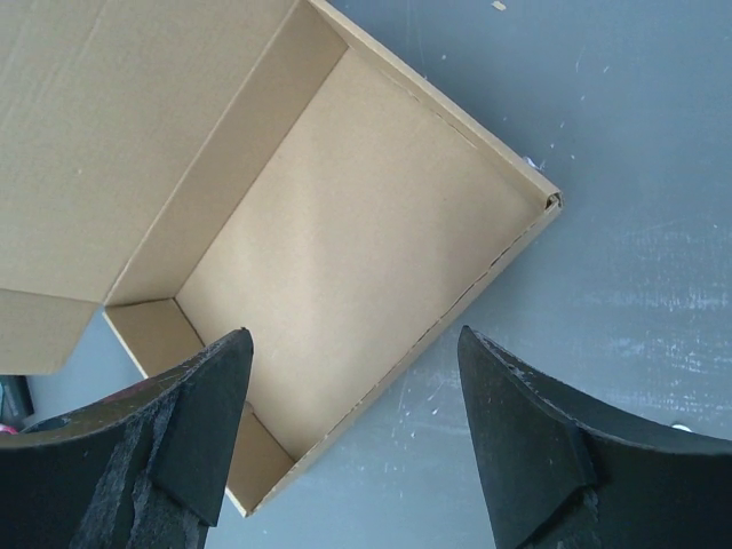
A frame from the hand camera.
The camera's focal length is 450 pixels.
**quick check: the spot at pixel [711, 114] or the spot at pixel [327, 289] closer to cam?**
spot at pixel [711, 114]

**quick check: the spot at pixel [26, 388] or the spot at pixel [456, 325] closer to cam?**
spot at pixel [456, 325]

**quick check: the spot at pixel [220, 103] or the spot at pixel [33, 145] closer to cam?**
spot at pixel [33, 145]

**What depth would a depth sensor at the camera report for the spot at pixel [197, 198] (cm)? Round it. Just the number.**
31

**The spot at pixel [327, 289] is how far from the spot at pixel [220, 103] (cm)? Round it. Just the number.**
14

**how far the spot at pixel [456, 325] from the spot at pixel [26, 388]
Give it in cm. Round it. Just the number.**
47

**The spot at pixel [711, 114] and the spot at pixel [197, 198]: distance (cm)? Round it. Just the number.**
31

